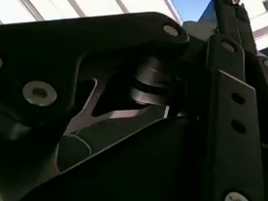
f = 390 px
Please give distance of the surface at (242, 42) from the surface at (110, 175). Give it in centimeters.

7.8 centimetres

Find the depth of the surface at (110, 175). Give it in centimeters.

7.3 centimetres

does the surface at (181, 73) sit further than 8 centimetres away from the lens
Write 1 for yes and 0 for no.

1

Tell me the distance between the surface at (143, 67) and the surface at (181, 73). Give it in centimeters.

1.2 centimetres

